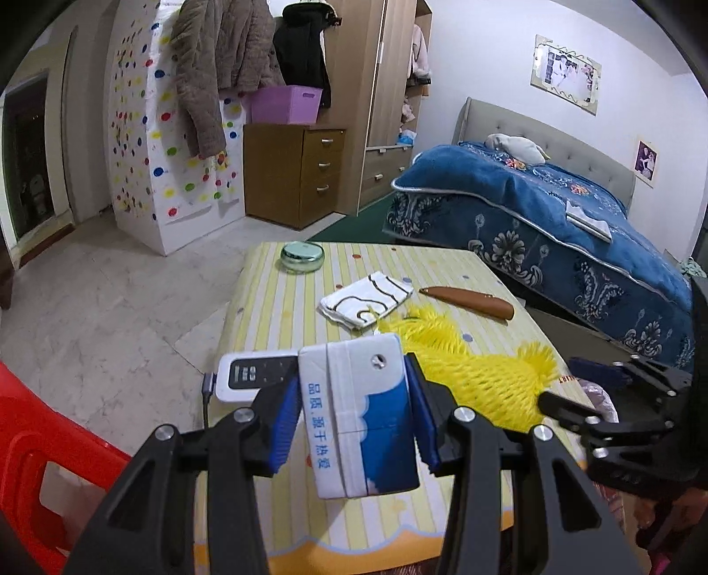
Depth reading at the point at [348, 524] (centimeters)? Answer in JSON. Answer: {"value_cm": 15.2}
Using depth, how far is the point at [348, 524] from the point at [138, 208] (centimeters)? Answer in JSON. Answer: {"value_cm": 163.6}
Guess how far the point at [402, 105] is from the lens. Measure in centimeters. Answer in JSON. Answer: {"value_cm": 168.7}
